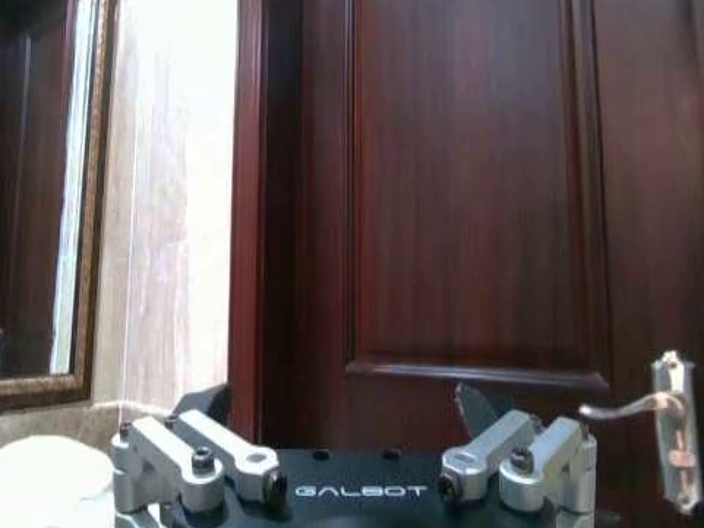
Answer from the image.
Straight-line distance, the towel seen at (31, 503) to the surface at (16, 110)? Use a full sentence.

In the real scene, the towel seen at (31, 503) and the surface at (16, 110) are separated by 1.455 meters, point to point.

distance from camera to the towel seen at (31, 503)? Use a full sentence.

The camera sees the towel seen at (31, 503) at a depth of 0.703 meters.

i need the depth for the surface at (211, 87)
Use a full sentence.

The camera sees the surface at (211, 87) at a depth of 1.025 meters.

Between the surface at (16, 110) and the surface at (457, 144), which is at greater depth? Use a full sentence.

Of the surface at (16, 110) and the surface at (457, 144), the one sitting further away is the surface at (16, 110).

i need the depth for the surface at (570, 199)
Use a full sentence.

From the lens, the surface at (570, 199) is about 0.694 meters away.

